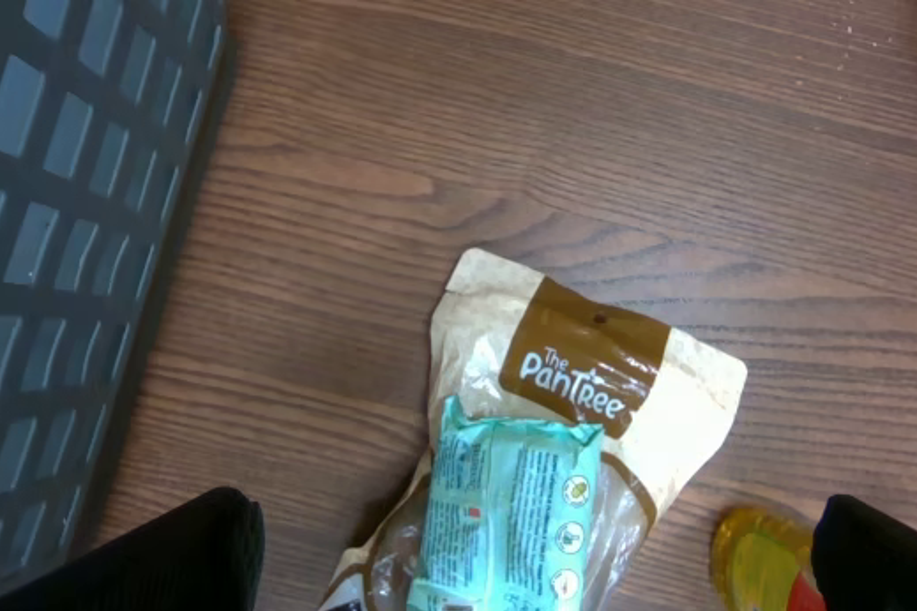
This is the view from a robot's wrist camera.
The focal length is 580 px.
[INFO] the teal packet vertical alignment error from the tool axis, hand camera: Down: 0.120 m
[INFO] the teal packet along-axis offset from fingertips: 0.104 m
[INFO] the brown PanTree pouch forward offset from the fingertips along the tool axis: 0.165 m
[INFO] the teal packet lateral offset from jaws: Left: 0.009 m
